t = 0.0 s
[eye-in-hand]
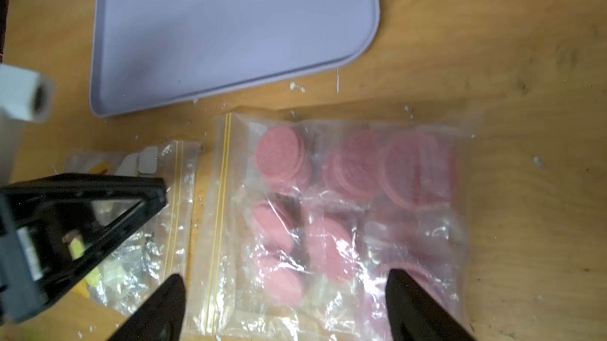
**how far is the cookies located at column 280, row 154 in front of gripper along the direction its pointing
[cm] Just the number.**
11.0

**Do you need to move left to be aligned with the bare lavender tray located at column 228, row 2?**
Yes

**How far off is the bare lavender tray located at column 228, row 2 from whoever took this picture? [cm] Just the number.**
27.0

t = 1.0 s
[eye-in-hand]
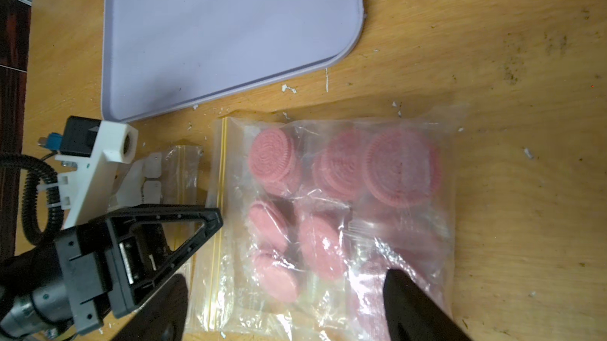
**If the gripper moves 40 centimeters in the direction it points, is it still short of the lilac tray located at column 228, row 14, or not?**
No

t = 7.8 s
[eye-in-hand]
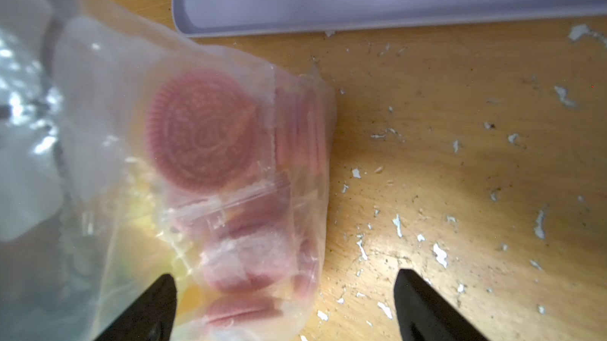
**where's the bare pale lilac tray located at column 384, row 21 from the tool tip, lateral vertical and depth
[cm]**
5.9 to the right, 8.0 up and 10.1 forward

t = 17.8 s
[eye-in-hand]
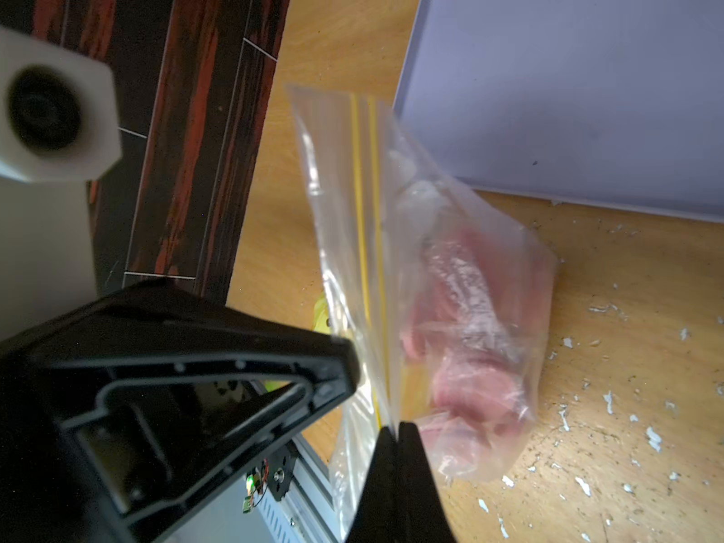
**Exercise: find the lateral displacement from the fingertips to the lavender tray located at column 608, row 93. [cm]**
14.1 to the right

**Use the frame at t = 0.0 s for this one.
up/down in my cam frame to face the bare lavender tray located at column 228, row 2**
up

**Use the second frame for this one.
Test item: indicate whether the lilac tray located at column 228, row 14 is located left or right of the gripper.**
left

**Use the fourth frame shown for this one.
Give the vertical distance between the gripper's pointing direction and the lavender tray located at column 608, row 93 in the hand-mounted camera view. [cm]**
9.5 up

